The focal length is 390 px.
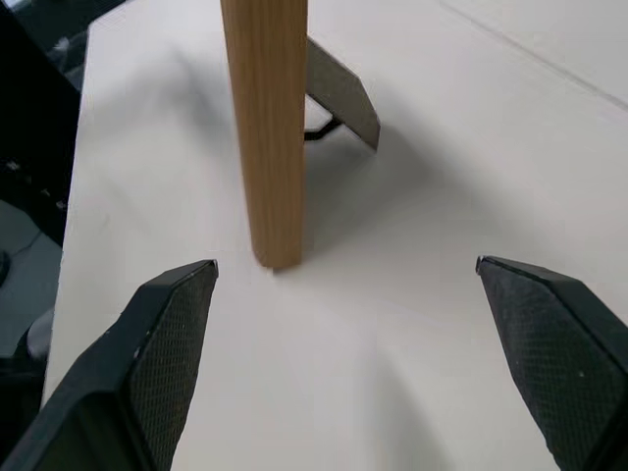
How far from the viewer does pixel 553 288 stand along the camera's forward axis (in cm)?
7.2

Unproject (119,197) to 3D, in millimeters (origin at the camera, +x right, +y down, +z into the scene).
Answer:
(-175, -34, 354)

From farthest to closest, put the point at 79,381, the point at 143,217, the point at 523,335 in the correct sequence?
the point at 143,217, the point at 523,335, the point at 79,381

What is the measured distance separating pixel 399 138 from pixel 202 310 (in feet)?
0.761

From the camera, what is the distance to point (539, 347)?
0.075 meters

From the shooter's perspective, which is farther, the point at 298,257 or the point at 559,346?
the point at 298,257

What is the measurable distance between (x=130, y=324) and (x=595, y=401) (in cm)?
7.6

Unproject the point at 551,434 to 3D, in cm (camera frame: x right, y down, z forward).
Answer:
(4.5, 3.7, 7.1)

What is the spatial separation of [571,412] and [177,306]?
2.86 inches

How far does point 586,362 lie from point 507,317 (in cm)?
2.6

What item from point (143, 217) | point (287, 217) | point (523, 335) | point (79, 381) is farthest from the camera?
point (143, 217)

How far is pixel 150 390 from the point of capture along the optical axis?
0.202 feet

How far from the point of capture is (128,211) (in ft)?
1.110

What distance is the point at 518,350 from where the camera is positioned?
83 millimetres

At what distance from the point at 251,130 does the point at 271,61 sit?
0.035m

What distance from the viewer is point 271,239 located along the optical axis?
22.5 centimetres

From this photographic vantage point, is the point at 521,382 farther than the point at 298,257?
No

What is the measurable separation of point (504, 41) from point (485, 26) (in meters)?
0.031

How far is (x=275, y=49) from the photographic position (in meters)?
0.154

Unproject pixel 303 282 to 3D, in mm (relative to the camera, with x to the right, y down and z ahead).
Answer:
(-3, 29, 236)

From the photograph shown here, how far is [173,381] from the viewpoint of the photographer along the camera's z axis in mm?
70

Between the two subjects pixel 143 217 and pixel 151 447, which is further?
pixel 143 217

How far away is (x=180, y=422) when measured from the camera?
74mm
